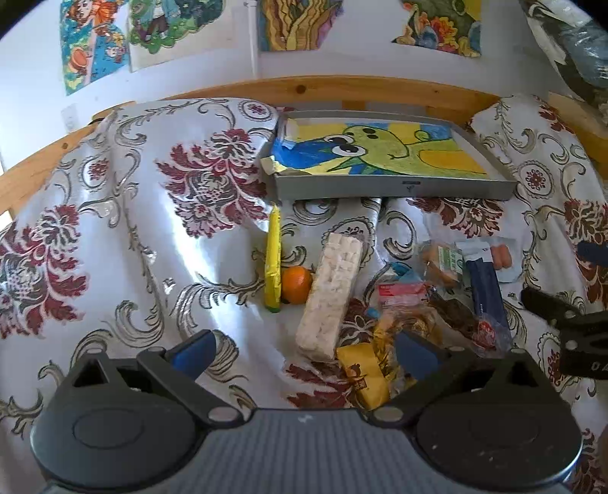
### camera distance: the point at (393, 250) less than the point at (143, 337)? Reply YES or NO.
NO

### When you look at this picture and think about how far things are from the camera, which would you say is nearer, the point at (396, 118) or the grey tray at (399, 188)?
the grey tray at (399, 188)

### For this image, is the point at (342, 221) less than 65 centimeters away from the camera? Reply YES or NO.
YES

### So how far away from us is the point at (246, 336) in this picture?
around 23.1 centimeters

### Report the depth value at the point at (540, 226).
around 31.1 centimeters

